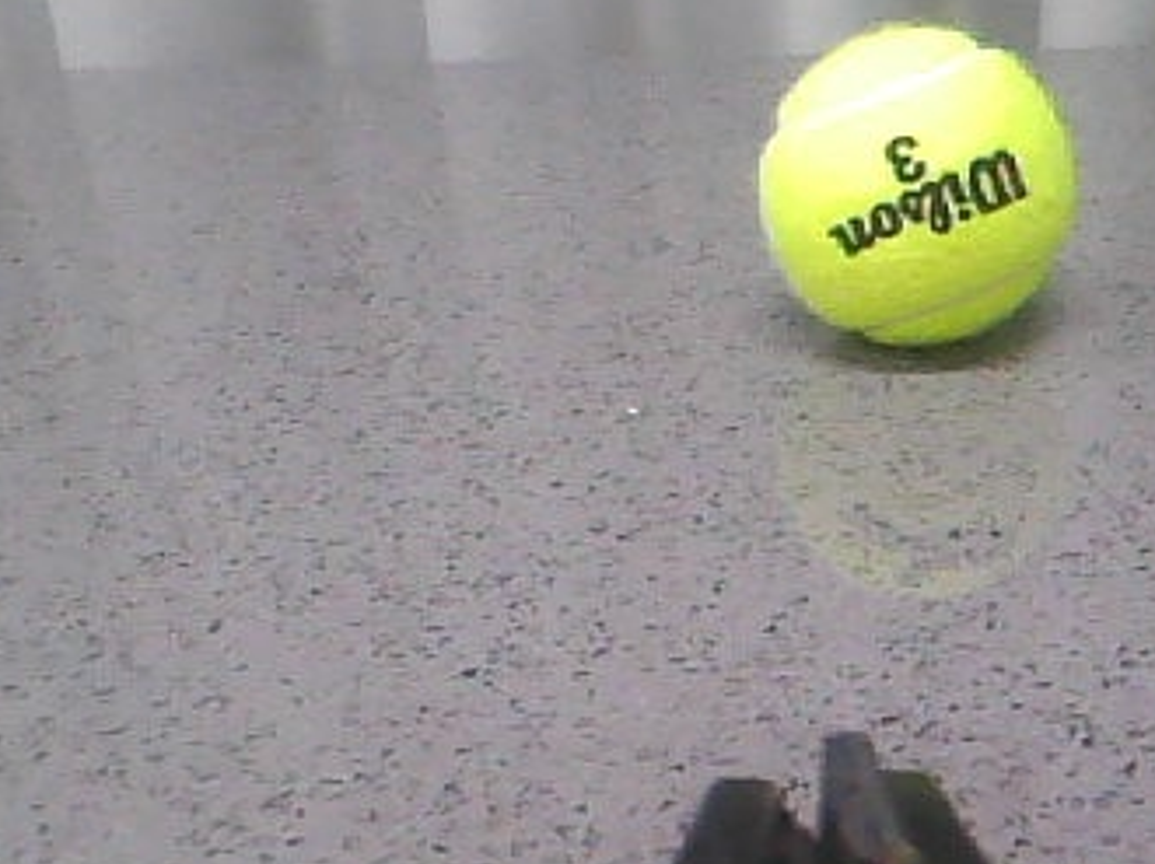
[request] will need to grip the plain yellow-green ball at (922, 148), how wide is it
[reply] 6.5 centimeters
